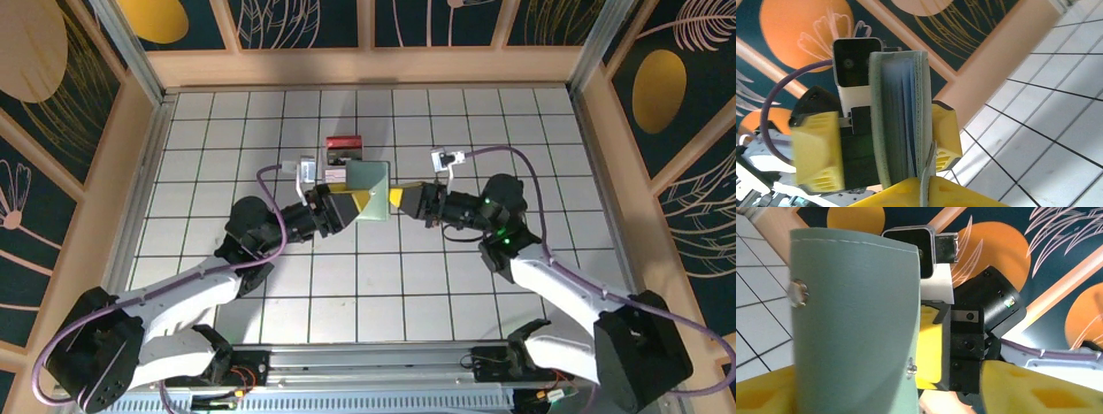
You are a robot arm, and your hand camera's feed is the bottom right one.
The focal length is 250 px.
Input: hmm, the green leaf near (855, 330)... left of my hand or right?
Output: Left.
